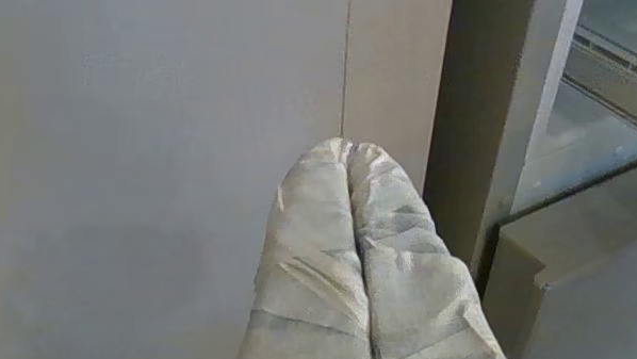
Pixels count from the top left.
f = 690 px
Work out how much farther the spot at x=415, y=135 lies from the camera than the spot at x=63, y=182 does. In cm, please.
~13.5 centimetres.
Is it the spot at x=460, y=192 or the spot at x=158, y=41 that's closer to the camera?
The spot at x=158, y=41.
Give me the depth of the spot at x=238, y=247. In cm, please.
~37.5 centimetres.
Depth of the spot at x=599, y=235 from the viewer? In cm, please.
~49.3 centimetres.
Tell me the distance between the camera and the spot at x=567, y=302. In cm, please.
~48.5 centimetres.
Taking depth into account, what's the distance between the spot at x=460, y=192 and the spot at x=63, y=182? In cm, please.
~29.4 centimetres.
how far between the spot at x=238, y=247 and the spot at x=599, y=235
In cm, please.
~26.1 centimetres.
